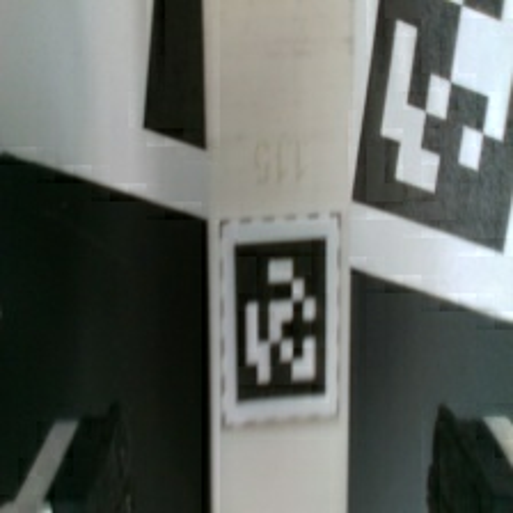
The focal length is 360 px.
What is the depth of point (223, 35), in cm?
6.6
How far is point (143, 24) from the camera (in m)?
0.099
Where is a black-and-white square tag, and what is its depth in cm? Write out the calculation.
Position in the image: (280, 278)
Edges: (224, 321), (338, 319)
Size in pixels = sqrt((338 - 224)**2 + (321 - 319)**2) = 114 px
Real size ~ 2.3 cm
Distance from the camera = focal length * real size / size in pixels = 360 * 2.3 / 114 = 7.3 cm
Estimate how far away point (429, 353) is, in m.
0.115
